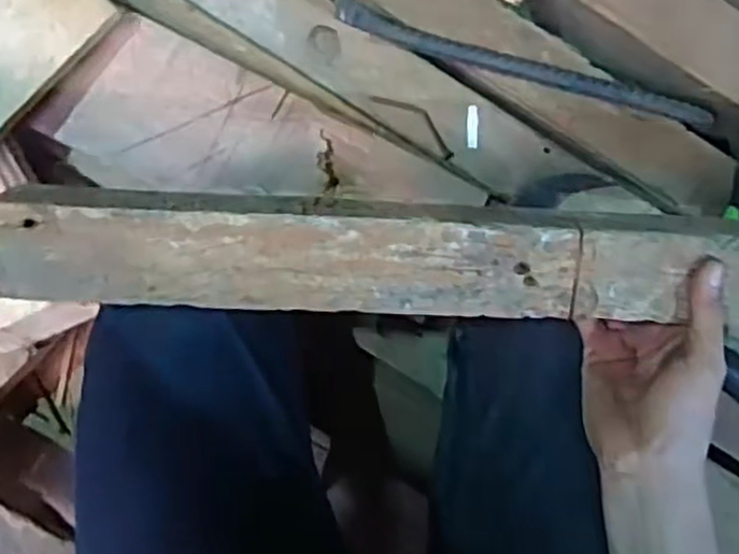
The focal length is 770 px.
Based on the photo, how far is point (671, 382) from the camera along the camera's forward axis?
17.16 inches

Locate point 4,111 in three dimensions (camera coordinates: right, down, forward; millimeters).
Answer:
(-267, -125, 575)

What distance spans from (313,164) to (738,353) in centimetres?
38.7

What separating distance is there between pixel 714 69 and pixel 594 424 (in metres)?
0.367

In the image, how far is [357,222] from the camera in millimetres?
433

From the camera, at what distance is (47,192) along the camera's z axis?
17.68 inches

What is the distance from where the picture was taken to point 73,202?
447 millimetres

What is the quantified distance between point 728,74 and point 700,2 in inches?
2.69

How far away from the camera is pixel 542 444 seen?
0.511 meters

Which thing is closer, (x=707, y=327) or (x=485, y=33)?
(x=707, y=327)

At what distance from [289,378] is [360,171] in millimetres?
178

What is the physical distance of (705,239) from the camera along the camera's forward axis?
430mm

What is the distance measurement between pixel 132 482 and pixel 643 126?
1.549 ft

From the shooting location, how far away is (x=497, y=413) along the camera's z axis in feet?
1.744

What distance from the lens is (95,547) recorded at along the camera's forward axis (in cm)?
51.2

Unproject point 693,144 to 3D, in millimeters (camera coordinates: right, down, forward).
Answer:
(275, -113, 630)

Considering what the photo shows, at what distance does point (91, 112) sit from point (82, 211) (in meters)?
0.214

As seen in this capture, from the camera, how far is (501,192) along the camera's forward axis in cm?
64.0

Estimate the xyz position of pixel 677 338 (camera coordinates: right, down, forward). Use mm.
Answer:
(188, 36, 468)

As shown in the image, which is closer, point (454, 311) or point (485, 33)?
point (454, 311)
